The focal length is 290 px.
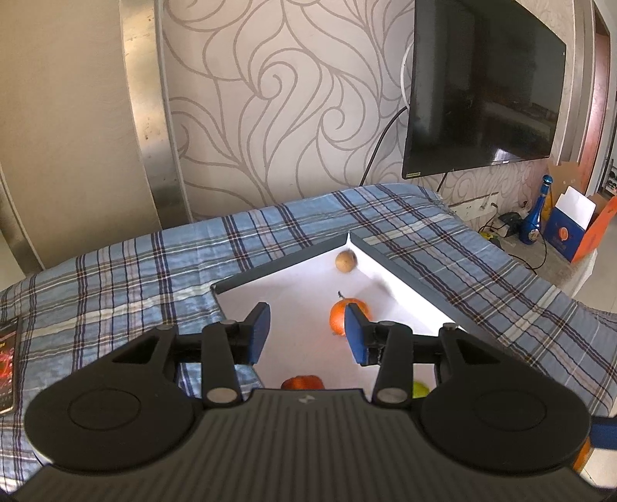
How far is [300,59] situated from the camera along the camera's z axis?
0.450 metres

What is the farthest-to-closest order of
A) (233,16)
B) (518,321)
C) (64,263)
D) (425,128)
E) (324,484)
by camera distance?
1. (425,128)
2. (233,16)
3. (64,263)
4. (518,321)
5. (324,484)

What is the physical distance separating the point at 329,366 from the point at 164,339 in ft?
0.596

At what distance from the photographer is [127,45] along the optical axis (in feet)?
0.904

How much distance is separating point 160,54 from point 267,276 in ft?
1.217

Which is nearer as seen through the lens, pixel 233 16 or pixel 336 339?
pixel 336 339

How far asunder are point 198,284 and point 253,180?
28.6cm

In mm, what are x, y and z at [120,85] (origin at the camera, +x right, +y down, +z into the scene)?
(-277, -233, 312)

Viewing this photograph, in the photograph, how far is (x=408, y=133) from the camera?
21.19 inches

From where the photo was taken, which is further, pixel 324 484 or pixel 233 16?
pixel 233 16

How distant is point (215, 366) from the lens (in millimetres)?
72

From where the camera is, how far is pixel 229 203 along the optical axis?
556 mm

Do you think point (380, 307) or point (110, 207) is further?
point (110, 207)

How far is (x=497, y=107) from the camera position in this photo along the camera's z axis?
1.960 ft

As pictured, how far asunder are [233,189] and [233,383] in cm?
51.4

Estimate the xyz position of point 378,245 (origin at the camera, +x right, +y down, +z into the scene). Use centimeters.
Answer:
(9.4, 0.4, 37.7)

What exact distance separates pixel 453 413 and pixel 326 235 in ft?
1.158

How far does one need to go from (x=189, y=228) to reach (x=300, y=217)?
0.528ft

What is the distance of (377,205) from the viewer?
1.484ft

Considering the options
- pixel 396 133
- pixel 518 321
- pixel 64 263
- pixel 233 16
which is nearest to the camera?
pixel 518 321

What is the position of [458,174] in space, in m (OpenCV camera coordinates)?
(0.468, -0.212, 0.791)

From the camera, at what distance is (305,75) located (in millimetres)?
472

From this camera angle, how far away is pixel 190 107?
424 millimetres
